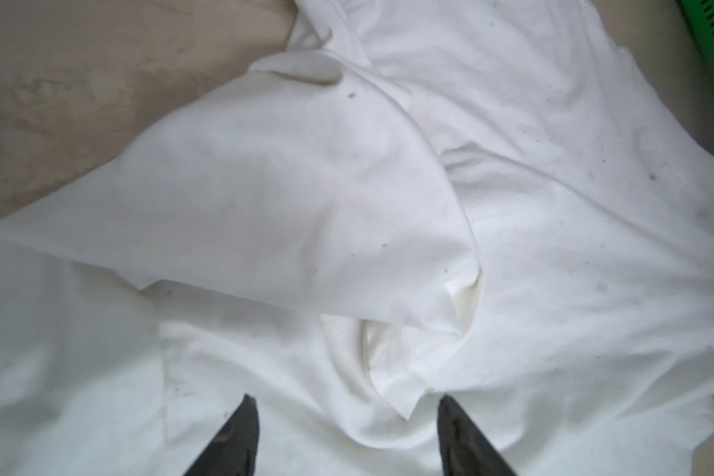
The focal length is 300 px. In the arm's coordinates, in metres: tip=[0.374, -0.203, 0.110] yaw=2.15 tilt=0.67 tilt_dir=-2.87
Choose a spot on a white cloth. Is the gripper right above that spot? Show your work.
White cloth: pixel (444, 174)
Spot straight below the gripper: (308, 353)
Gap right in the picture ≈ 0.080 m
Gap up in the picture ≈ 0.101 m
Picture right, in the arm's axes = (cos(yaw), sin(yaw)) = (cos(2.15), sin(2.15)) = (-0.547, 0.837)
Picture up, in the arm's axes = (-sin(yaw), cos(yaw)) = (-0.837, -0.547)
Move = gap right · picture right + gap up · picture up = 0.080 · (-0.547, 0.837) + 0.101 · (-0.837, -0.547) = (-0.128, 0.012) m
Goal = tip + move = (0.374, -0.203) + (-0.128, 0.012) = (0.246, -0.191) m
Length of the move = √((-0.128)² + 0.012²) = 0.129 m
Lined up (within 0.02 m)? 0.129 ≥ 0.02, so no
